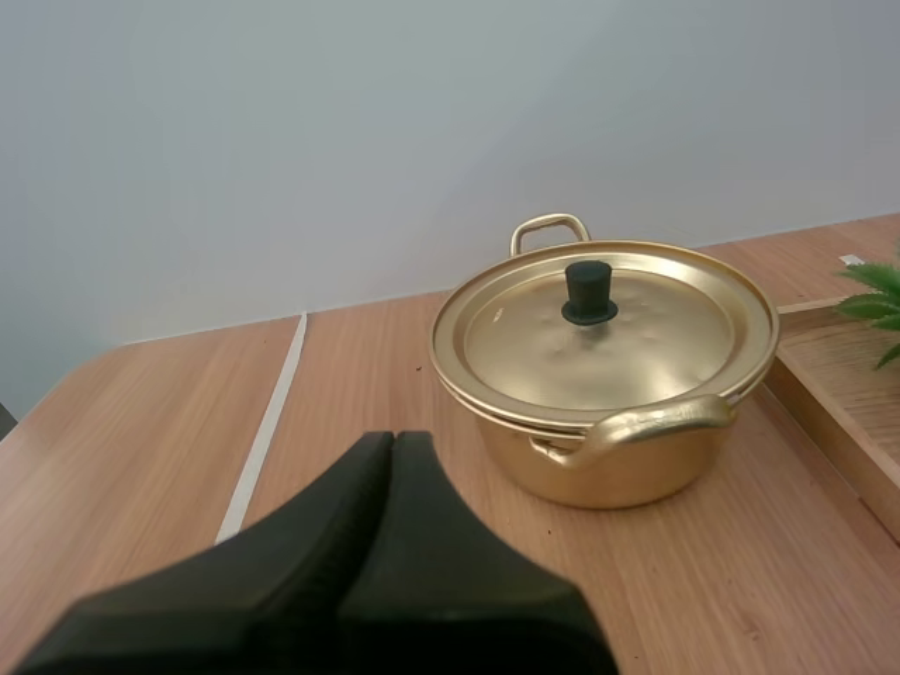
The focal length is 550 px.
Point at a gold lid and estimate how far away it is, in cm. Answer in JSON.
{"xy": [692, 331], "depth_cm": 26.0}
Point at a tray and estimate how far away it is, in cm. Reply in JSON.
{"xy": [823, 378], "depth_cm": 31.1}
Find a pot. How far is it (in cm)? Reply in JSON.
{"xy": [605, 359], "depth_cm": 25.2}
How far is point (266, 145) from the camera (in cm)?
42.9
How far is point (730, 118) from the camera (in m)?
0.432
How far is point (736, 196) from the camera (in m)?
0.466
